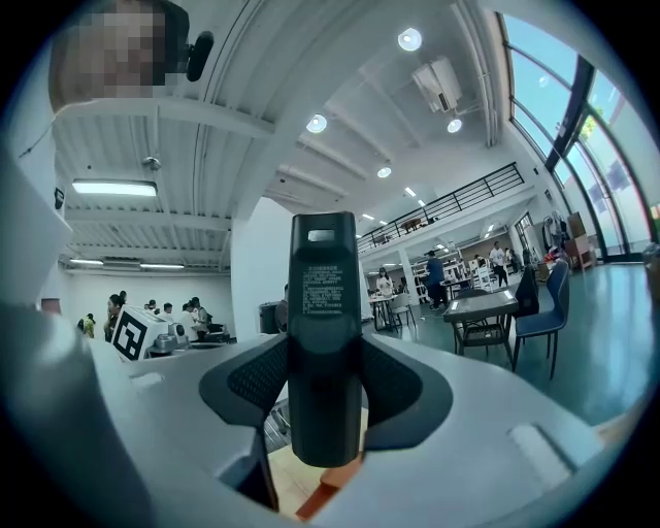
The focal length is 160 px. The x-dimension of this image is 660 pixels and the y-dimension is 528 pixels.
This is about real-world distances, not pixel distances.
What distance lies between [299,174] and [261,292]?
17.189 feet

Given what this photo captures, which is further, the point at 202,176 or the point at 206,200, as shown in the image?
the point at 206,200

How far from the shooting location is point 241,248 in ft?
7.259

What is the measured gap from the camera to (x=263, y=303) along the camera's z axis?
2.376 metres

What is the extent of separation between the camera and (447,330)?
2.209 metres

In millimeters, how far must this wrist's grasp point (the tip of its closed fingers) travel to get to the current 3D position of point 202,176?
2331

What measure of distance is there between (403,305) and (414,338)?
2.639 feet

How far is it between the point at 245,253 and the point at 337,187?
250.66 inches

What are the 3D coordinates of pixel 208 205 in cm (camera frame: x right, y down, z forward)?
(-185.7, -86.4, 199.5)

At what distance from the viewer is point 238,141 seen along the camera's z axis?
47.99 inches

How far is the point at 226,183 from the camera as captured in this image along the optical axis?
5.575 feet

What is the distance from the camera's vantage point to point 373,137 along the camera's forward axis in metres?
4.687

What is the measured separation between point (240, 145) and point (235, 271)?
1.637m

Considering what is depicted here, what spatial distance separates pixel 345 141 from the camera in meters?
4.967

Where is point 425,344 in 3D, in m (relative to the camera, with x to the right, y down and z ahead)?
(1.463, 1.267, 1.986)

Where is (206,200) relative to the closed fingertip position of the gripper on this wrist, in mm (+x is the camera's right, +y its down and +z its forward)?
(-1796, -954, 1771)

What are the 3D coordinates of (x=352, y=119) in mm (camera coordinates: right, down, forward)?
(747, -4576, 3959)

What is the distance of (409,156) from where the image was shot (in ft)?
17.701

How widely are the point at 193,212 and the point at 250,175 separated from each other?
1.408m

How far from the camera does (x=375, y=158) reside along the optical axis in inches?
228.71

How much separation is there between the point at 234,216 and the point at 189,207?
0.771 metres
